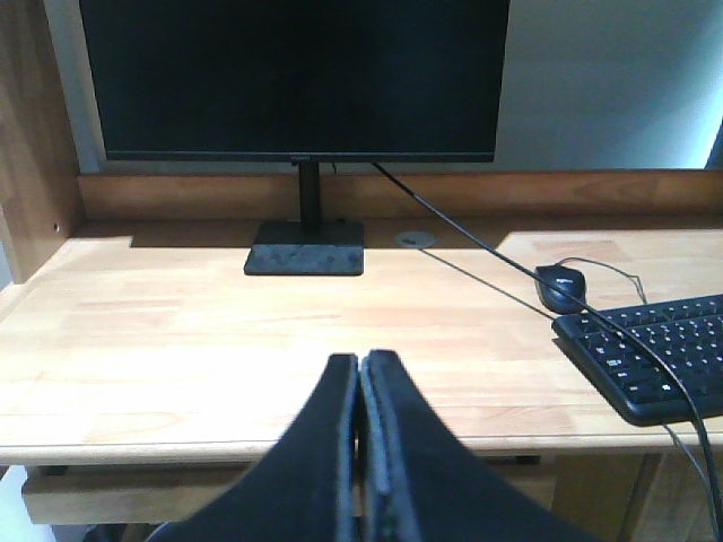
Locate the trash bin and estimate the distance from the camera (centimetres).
trash bin not visible
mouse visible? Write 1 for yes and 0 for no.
1
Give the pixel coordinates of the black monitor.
(x=295, y=79)
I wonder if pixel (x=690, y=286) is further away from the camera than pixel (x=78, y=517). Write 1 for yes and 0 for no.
1
